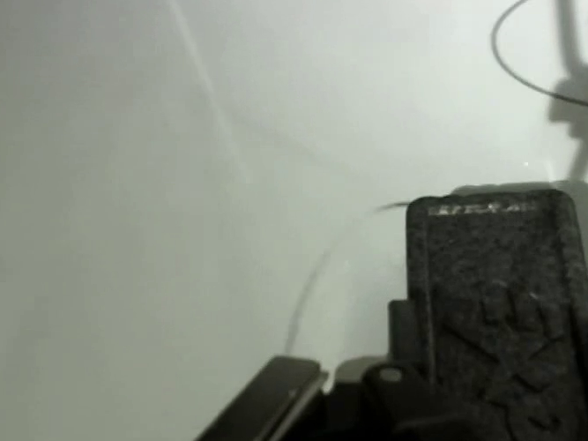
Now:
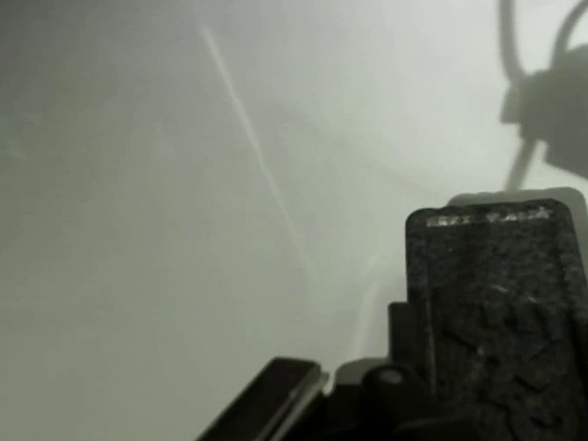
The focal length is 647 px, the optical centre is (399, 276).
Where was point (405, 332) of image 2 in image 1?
on the gripper
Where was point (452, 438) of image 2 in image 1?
on the gripper
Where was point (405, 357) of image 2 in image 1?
on the gripper
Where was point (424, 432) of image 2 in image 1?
on the gripper
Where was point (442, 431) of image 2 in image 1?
on the gripper
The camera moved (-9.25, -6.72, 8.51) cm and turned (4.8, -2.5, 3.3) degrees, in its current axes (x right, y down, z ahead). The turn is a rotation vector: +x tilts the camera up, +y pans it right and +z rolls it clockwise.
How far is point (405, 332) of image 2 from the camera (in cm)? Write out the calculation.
Match in image 1: it moves with the camera, so can't triangulate
Depth by eye ≈ 14.4 cm
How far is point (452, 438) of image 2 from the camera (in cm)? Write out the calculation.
Match in image 1: it moves with the camera, so can't triangulate
Depth by eye ≈ 9.7 cm
